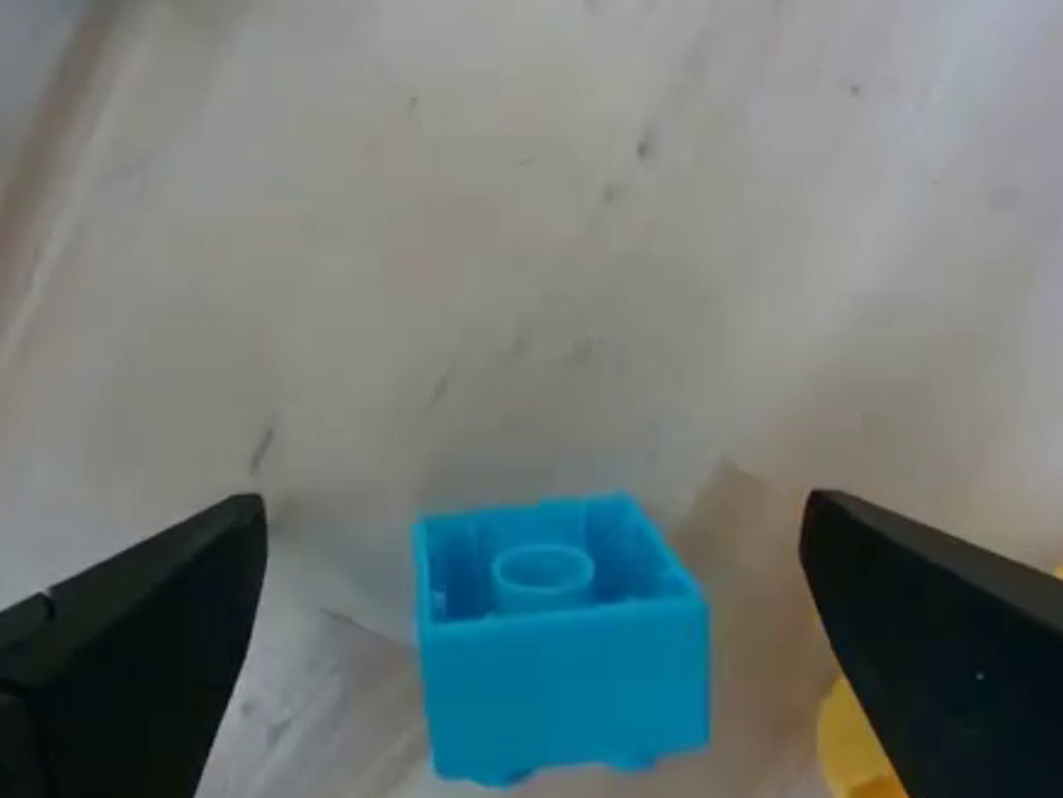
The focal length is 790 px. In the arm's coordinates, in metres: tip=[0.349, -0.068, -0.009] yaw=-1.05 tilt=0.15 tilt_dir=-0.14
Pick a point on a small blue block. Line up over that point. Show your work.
Small blue block: at (561, 634)
Where the gripper would land: (540, 522)
Offset right in the picture ≈ -0.002 m
Offset up in the picture ≈ -0.002 m
Picture right, in the arm's axes = (cos(yaw), sin(yaw)) = (cos(-1.05), sin(-1.05)) = (0.498, -0.867)
Picture up, in the arm's axes = (-sin(yaw), cos(yaw)) = (0.867, 0.498)
Move = offset right × picture right + offset up × picture up = -0.002 × (0.498, -0.867) + (-0.002) × (0.867, 0.498) = (-0.003, 0.001) m
Goal = tip + move = (0.349, -0.068) + (-0.003, 0.001) = (0.346, -0.067) m
Distance to move = √((-0.003)² + 0.001²) = 0.003 m
Lined up already (within 0.02 m)? 0.003 < 0.02, so yes
